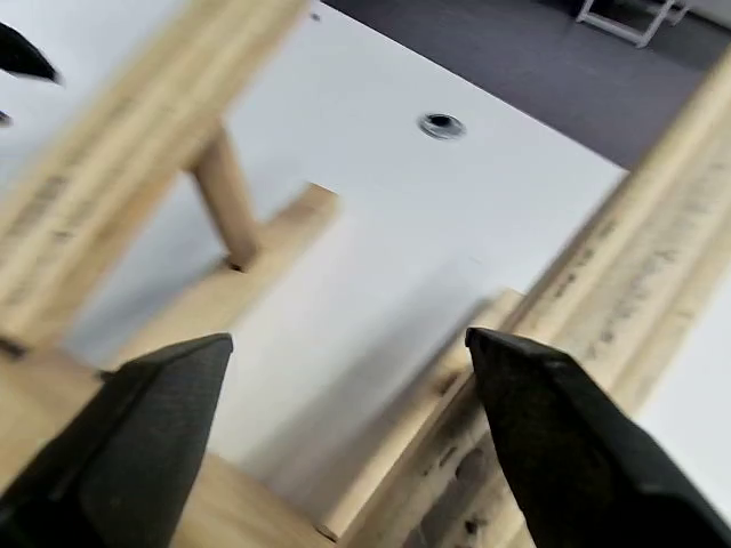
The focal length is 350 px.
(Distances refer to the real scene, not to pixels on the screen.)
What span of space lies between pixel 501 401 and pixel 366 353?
0.173 meters

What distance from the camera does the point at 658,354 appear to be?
0.099 m

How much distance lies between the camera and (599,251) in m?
0.108

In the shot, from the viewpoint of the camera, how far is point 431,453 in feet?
0.306

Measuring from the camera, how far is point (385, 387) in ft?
0.784

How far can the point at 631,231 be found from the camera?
0.360ft

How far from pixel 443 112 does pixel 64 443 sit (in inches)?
18.52

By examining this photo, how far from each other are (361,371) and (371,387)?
0.043ft

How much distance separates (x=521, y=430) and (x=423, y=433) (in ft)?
0.102

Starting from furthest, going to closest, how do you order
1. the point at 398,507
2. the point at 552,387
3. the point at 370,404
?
the point at 370,404 > the point at 398,507 > the point at 552,387

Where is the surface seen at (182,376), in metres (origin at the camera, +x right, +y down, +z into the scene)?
(-0.039, 0.016, 0.075)

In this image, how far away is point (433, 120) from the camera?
16.25 inches

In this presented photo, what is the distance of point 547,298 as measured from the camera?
0.339ft

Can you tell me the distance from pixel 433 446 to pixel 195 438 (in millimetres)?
60

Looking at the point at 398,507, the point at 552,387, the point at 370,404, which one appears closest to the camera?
the point at 552,387

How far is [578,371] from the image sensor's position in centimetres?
6.7

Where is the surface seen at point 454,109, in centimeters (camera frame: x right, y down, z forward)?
(11.3, -23.5, 42.8)

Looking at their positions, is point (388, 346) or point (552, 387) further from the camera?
point (388, 346)

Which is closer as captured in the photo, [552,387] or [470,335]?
[552,387]

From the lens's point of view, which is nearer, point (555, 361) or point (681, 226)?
point (555, 361)

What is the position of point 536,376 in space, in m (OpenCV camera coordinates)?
(0.035, 0.015, 0.069)

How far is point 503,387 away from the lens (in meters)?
0.080

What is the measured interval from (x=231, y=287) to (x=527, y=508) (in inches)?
8.91
